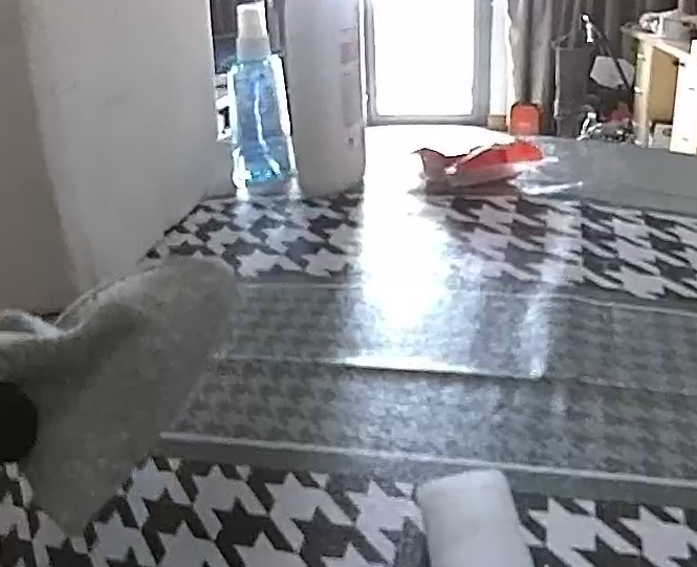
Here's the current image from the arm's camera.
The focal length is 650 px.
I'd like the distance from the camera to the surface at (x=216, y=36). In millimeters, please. 3786 mm
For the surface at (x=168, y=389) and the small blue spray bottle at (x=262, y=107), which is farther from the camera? The small blue spray bottle at (x=262, y=107)
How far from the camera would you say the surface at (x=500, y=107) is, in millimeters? 3755 mm
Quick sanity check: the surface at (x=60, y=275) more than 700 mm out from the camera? No
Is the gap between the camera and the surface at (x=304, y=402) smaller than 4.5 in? No
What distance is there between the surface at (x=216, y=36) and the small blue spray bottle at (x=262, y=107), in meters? 3.749 m
